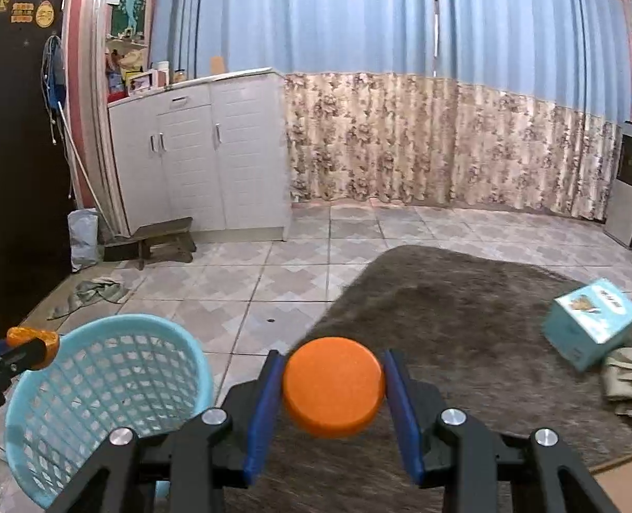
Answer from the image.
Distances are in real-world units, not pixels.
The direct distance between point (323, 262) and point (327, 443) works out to 4.4 ft.
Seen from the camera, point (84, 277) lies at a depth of 4.9 ft.
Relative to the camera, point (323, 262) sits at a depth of 5.1 ft.
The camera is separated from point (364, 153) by 7.0 ft.
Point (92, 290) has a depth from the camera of 4.3 ft.
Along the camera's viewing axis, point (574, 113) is 5.7 ft out.
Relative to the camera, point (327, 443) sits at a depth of 0.6 ft.
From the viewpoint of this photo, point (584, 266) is 4.7 ft away.
